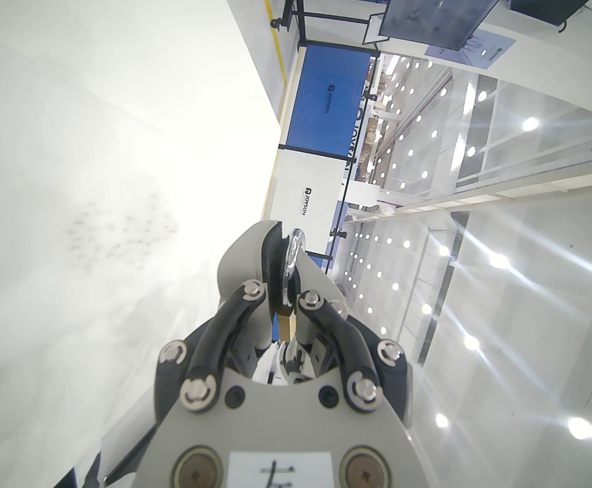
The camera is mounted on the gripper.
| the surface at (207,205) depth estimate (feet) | 1.2 |
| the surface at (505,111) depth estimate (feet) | 20.6 |
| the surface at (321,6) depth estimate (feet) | 7.7 |
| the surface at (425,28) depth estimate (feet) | 6.0 |
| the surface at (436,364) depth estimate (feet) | 25.1 |
